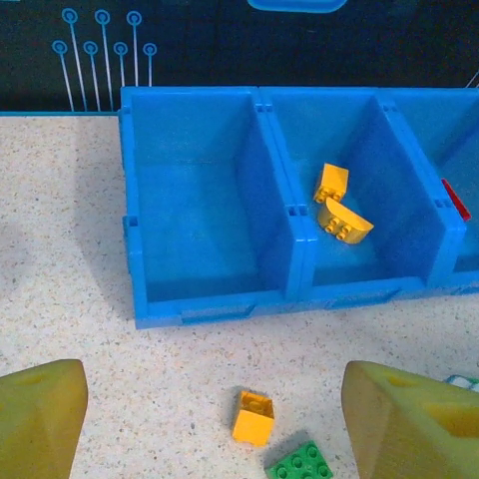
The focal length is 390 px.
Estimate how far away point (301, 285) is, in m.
0.360
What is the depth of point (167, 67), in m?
0.521
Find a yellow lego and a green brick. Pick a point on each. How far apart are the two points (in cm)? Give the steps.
Yellow lego: at (254, 414), depth ≈ 33.6 cm
Green brick: at (305, 463), depth ≈ 33.2 cm
Gap in the image plane ≈ 6.0 cm
Depth gap = 33.6 − 33.2 = 0.4 cm
Distance = √(gap in the image plane² + depth gap²) = √(6.0² + 0.4²) = 6.0 cm
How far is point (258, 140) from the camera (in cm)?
41.2
